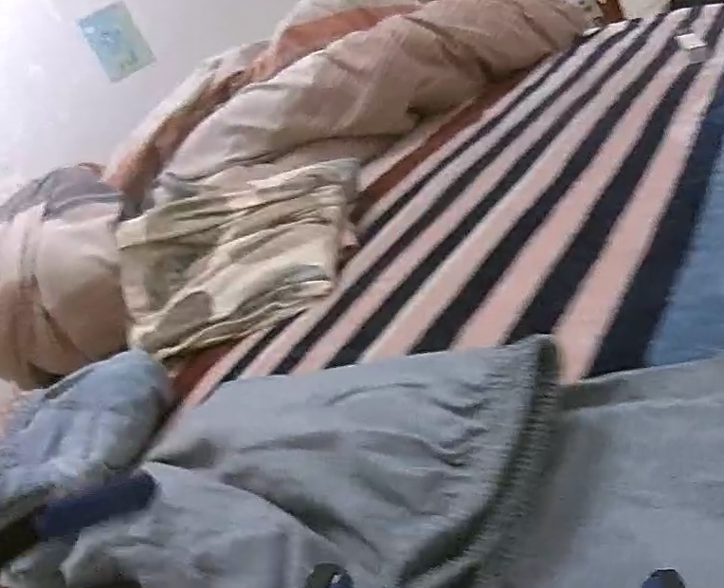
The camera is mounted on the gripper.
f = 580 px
Estimate the extra distance from the camera to the folded patterned cloth at (239,258) compared with the striped cover at (599,163). (Unit: centimeters) Number only.

12.5

Kindly provide the distance between the folded patterned cloth at (239,258) and the elastic waistband at (523,438). (Unit: centimeters) Number only.

46.6

At what distance from the camera does the heaped duvet at (362,68) appear, in centimeters? Number only.

87.1

What distance is the blue garment at (68,419) from the camera at, in centimeters? Number only.

48.5

Which is closer to the camera if you compare the spot at (40,136) and the elastic waistband at (523,438)?

elastic waistband at (523,438)

